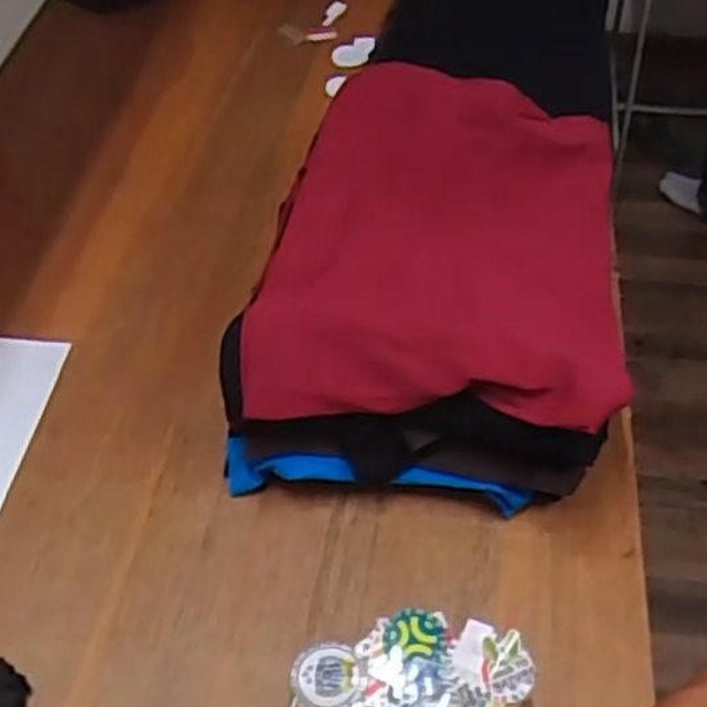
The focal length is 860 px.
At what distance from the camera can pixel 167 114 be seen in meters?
1.249

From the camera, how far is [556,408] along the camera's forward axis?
71.5cm

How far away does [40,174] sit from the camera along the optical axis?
3.832 ft

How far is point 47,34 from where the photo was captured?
122.7 centimetres

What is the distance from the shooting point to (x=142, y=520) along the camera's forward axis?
0.830 meters

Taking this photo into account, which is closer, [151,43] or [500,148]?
[500,148]

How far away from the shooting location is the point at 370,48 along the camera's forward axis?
1.291 meters

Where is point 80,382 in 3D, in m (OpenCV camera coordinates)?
(-0.287, 0.031, 0.938)

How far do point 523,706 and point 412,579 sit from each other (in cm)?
14.6

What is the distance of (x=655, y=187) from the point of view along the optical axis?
238.0cm

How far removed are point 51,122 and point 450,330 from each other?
0.687 m

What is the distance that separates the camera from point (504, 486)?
80.1cm

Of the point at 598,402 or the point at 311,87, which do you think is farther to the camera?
the point at 311,87

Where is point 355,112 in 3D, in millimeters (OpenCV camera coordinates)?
(4, -270, 969)

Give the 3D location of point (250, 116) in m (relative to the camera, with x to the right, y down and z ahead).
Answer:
(-0.142, -0.332, 1.224)

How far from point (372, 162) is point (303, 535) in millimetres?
407

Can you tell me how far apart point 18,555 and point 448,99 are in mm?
665

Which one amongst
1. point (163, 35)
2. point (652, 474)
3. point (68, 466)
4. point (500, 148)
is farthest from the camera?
point (652, 474)

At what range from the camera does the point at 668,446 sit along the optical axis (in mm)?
1766

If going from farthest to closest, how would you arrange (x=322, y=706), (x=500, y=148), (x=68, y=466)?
(x=500, y=148) → (x=68, y=466) → (x=322, y=706)

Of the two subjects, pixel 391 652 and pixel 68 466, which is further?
pixel 68 466

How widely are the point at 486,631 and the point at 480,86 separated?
0.625 m

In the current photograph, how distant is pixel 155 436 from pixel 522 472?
38.0cm
